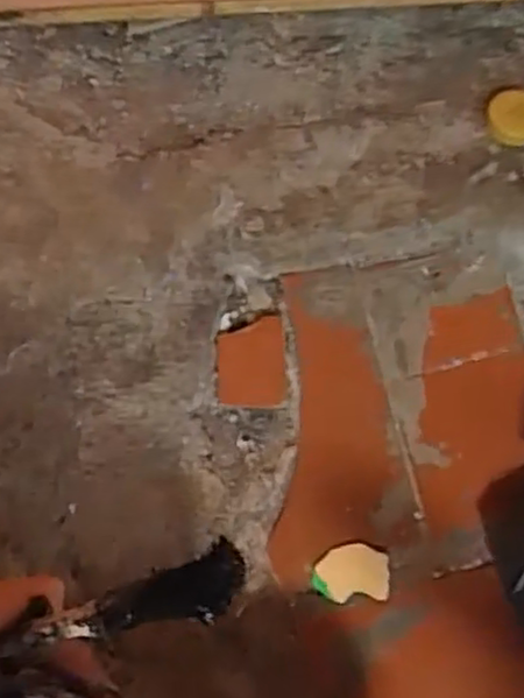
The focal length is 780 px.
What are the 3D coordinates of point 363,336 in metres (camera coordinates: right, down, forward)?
(0.067, -0.008, 0.522)

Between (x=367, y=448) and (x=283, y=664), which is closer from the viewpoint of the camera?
(x=283, y=664)

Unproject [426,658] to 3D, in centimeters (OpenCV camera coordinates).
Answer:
(9.8, 18.4, 46.6)

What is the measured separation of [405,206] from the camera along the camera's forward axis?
1.798 feet

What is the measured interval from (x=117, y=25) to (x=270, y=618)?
425 mm

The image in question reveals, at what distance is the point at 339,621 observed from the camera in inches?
18.43

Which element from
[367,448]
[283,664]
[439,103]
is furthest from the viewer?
[439,103]

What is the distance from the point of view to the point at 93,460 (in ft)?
1.58

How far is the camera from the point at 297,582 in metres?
0.47

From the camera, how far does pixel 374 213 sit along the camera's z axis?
54.5cm

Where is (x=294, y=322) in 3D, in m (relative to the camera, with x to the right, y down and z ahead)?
(0.021, -0.018, 0.525)

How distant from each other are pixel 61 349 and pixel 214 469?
125mm

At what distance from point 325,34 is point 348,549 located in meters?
0.37

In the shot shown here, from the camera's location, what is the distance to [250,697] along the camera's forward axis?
17.73 inches

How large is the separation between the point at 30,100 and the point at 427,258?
0.30 metres

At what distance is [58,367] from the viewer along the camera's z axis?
1.625 feet

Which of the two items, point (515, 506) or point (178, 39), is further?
point (178, 39)

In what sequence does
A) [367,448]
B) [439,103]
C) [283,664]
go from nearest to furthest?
[283,664], [367,448], [439,103]

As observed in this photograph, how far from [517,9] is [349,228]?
225 millimetres

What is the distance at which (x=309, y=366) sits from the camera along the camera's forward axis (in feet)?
1.70

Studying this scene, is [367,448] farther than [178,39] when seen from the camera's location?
No

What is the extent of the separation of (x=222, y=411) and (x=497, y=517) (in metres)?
0.18

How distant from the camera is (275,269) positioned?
529 mm
